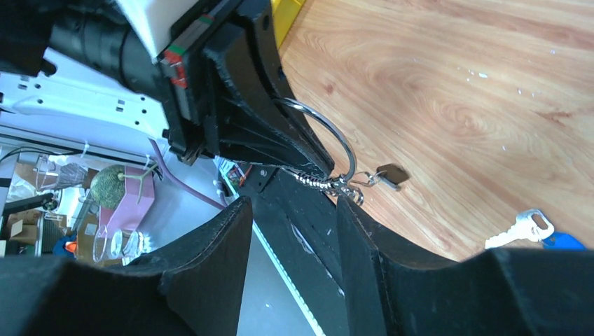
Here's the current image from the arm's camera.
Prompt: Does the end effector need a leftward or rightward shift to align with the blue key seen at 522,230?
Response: right

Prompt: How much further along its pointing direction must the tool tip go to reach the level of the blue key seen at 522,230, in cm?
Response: 3.8

